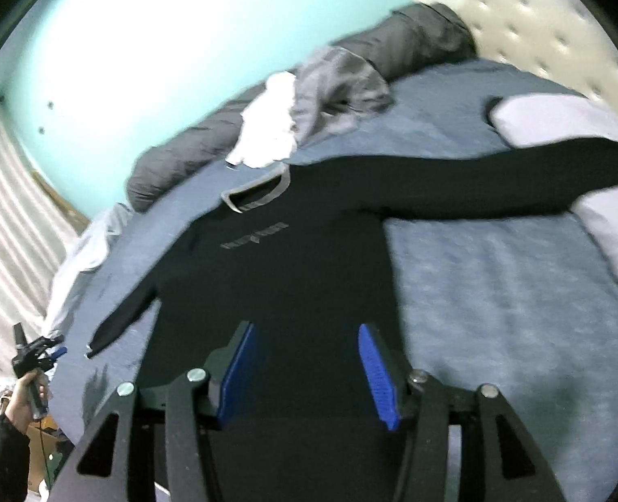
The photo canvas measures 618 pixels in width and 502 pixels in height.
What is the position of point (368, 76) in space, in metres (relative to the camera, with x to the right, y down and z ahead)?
(0.165, -0.489, 0.562)

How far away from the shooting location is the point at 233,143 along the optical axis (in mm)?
916

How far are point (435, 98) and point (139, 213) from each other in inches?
58.00

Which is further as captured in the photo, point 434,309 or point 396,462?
point 434,309

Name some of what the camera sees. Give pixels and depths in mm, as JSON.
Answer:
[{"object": "black sweater", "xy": [292, 278], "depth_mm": 327}]

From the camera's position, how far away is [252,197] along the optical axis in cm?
54.4

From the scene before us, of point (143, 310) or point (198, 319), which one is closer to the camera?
point (198, 319)

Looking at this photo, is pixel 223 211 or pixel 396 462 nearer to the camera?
pixel 396 462

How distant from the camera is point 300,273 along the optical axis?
324 mm

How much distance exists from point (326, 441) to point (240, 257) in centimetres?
31.8

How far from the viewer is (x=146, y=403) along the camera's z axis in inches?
2.31

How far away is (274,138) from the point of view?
693mm

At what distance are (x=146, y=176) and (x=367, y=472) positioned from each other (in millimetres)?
1314

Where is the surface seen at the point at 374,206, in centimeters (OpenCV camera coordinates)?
(8.5, -5.9, 31.8)

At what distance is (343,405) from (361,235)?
0.653 ft

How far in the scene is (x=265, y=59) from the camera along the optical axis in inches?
35.91

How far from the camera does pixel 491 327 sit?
165 millimetres

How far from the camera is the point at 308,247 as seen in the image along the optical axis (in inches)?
13.77
